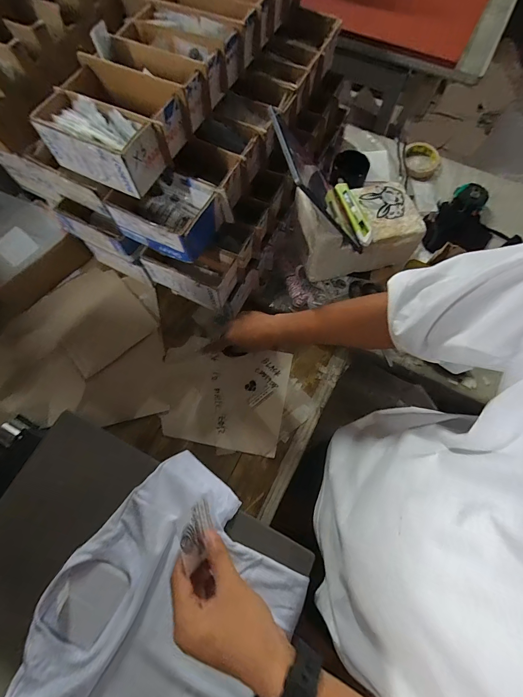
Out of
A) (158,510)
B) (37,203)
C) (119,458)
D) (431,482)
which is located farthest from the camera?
(37,203)

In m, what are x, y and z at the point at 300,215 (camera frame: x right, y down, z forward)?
(0.078, -0.265, 0.647)

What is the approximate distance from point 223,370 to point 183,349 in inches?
3.83

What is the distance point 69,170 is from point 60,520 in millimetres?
545

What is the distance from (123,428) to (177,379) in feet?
0.46

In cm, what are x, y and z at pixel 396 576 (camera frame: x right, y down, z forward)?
(11.3, 19.0, 27.0)

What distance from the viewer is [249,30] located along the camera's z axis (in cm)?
57.0

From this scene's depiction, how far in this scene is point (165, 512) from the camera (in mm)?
473

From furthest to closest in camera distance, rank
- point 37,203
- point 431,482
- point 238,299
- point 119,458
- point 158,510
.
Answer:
1. point 37,203
2. point 238,299
3. point 119,458
4. point 158,510
5. point 431,482

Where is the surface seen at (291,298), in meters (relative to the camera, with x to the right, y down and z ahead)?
(0.063, -0.106, 0.687)

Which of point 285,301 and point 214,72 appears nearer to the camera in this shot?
point 214,72

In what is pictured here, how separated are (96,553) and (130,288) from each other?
521 millimetres

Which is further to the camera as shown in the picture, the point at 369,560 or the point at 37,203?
the point at 37,203

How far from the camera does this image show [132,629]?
1.421 ft

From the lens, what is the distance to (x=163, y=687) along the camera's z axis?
1.360 ft

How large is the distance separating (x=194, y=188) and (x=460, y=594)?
23.05 inches

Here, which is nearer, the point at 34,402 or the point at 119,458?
the point at 119,458

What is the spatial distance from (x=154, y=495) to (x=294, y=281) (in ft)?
1.53

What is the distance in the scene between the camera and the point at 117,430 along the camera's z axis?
2.093ft

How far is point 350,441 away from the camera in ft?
1.62

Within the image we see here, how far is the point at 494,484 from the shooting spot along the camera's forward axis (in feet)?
0.73

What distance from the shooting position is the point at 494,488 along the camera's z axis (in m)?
0.22

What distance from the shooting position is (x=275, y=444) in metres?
0.64
